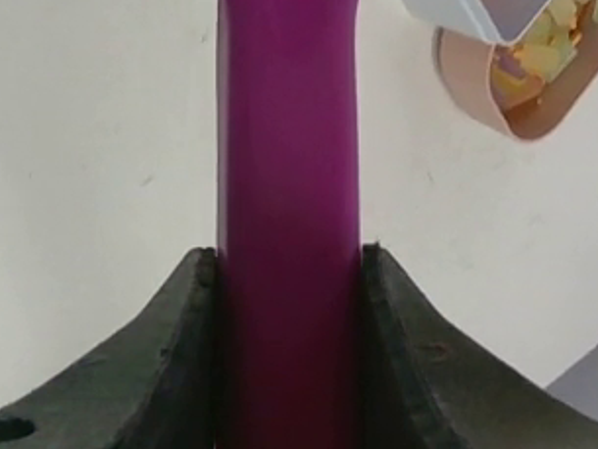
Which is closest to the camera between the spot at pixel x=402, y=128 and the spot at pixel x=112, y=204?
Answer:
the spot at pixel x=112, y=204
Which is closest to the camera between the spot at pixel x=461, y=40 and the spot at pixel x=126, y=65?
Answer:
the spot at pixel x=126, y=65
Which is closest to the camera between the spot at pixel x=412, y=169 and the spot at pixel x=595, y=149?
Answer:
the spot at pixel x=412, y=169
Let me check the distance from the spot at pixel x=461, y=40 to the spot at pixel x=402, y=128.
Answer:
around 63 millimetres
